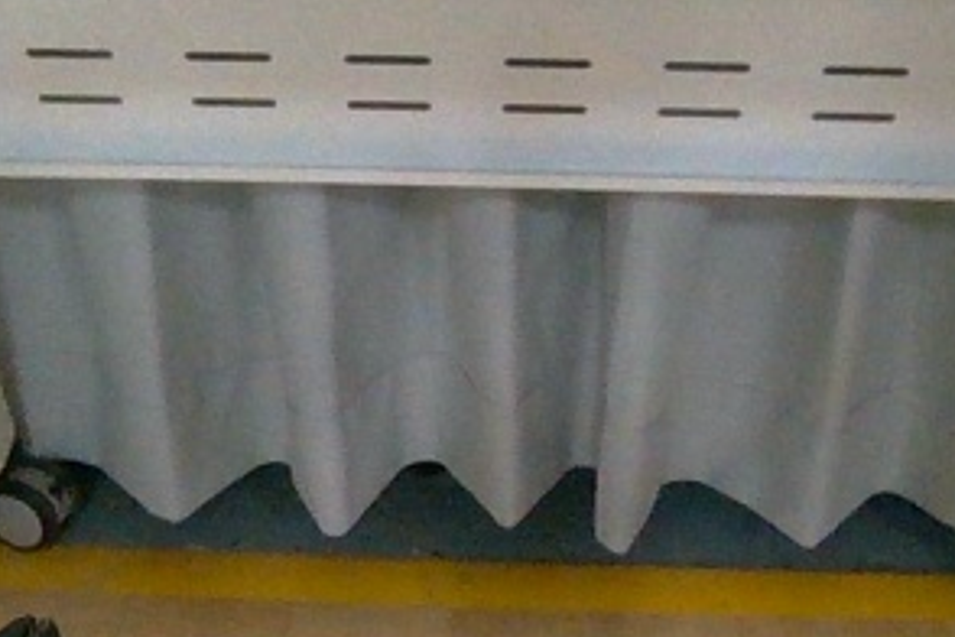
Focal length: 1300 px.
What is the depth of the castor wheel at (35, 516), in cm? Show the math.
Real size: about 6.3 cm
Opposite edges: (35, 459), (35, 547)
Apparent size = 547 - 459 = 88 px
Distance from the camera = focal length * real size / apparent size = 1300 * 6.3 / 88 = 93.1 cm
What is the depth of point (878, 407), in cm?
91.9
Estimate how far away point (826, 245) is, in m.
0.839
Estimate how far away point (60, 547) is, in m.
0.940
